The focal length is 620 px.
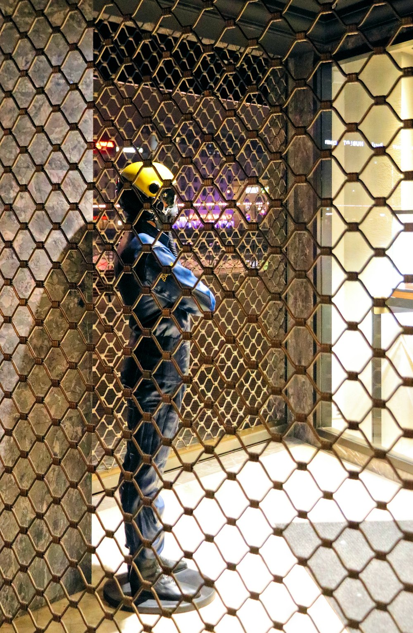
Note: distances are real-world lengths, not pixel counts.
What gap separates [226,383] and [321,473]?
8.87 feet

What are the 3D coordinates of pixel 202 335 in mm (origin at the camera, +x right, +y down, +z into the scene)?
(-34, 146, 4887)

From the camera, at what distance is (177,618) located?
95.4 inches

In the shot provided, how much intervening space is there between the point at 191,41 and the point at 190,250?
281 cm

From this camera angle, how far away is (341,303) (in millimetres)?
3959

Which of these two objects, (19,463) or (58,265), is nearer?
(58,265)

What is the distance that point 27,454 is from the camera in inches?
75.6

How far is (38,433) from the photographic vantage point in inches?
92.0

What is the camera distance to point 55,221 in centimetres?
234

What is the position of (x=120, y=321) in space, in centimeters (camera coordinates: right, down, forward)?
(-59, 3, 429)

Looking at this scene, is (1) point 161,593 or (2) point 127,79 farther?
(2) point 127,79

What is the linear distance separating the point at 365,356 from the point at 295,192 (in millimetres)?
1219

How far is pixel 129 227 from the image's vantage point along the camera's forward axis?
160cm

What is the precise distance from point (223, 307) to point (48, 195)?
2.91 m

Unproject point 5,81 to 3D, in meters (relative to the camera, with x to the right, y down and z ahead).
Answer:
(-0.68, -0.80, 2.12)

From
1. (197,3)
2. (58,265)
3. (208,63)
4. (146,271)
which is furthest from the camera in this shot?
(208,63)

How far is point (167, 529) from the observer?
1.55 metres

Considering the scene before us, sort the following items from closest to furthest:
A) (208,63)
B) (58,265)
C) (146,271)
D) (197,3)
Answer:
(58,265)
(146,271)
(197,3)
(208,63)

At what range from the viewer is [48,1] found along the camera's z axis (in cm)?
192

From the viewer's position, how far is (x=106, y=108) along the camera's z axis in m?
3.45

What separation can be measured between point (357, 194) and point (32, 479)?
99.2 inches

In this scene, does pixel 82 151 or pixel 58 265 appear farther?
pixel 82 151

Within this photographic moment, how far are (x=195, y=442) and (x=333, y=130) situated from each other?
2.23 m
